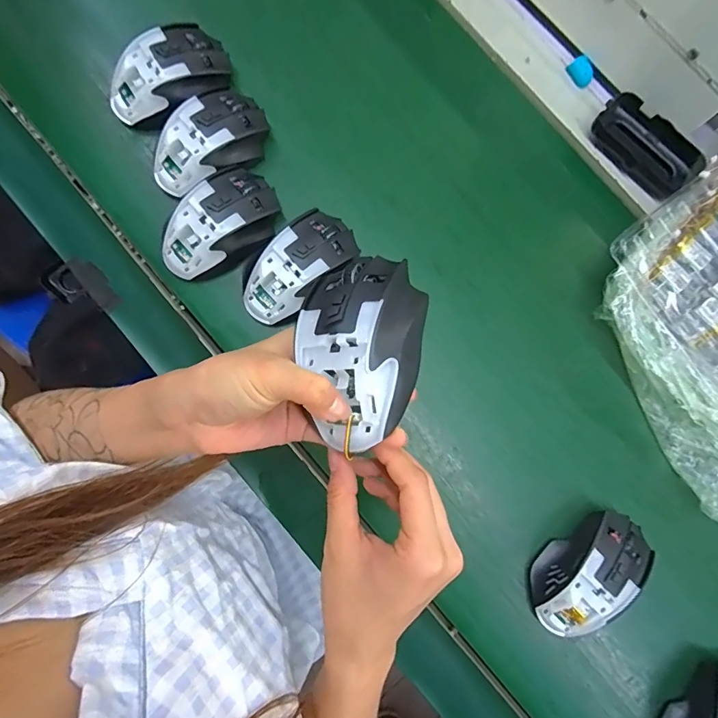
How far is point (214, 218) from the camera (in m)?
0.375
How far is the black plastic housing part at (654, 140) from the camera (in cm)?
42.1
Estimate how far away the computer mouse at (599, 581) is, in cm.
37.3
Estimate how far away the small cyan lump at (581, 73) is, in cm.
43.6
